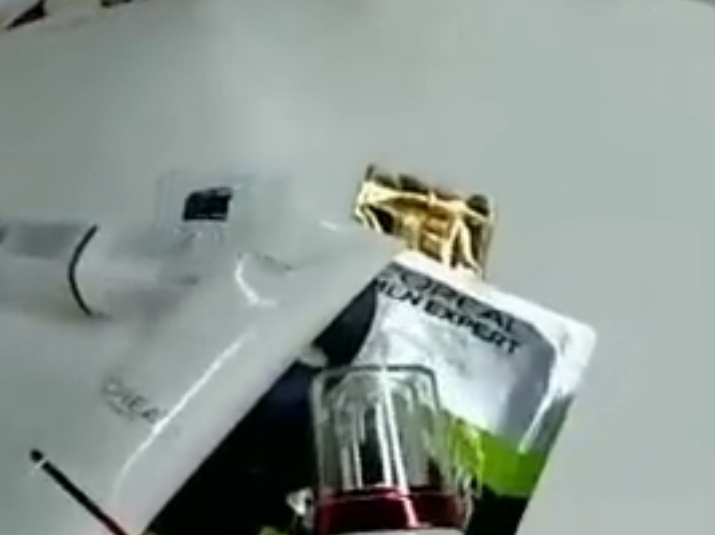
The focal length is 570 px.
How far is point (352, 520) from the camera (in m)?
0.136
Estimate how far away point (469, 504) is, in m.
0.177
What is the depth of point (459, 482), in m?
0.181
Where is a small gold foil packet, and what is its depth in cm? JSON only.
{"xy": [443, 223], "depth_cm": 25.5}
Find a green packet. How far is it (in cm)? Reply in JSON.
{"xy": [510, 357], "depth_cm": 21.3}
